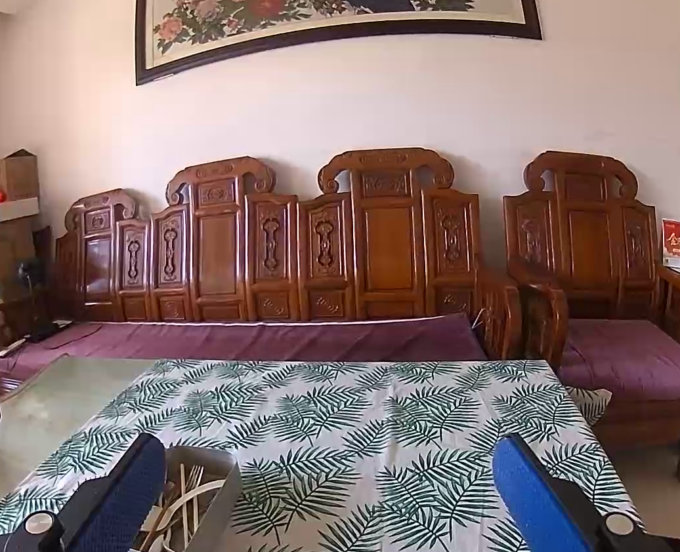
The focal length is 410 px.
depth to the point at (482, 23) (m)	1.33
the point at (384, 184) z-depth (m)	1.52
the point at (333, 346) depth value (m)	1.26
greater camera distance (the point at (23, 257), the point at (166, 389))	point at (23, 257)
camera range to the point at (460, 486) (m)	0.48
